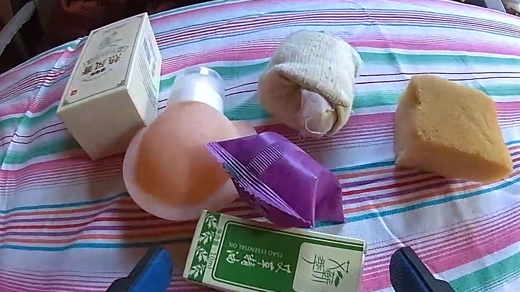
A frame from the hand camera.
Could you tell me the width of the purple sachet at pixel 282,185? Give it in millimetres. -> 32mm
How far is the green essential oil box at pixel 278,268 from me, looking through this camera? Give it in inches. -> 4.2in
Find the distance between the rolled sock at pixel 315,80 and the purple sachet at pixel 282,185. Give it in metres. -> 0.063m
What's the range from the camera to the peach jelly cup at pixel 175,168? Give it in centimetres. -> 12.7cm
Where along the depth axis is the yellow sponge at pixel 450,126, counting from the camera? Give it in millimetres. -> 135mm
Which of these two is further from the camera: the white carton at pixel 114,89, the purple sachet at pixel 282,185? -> The white carton
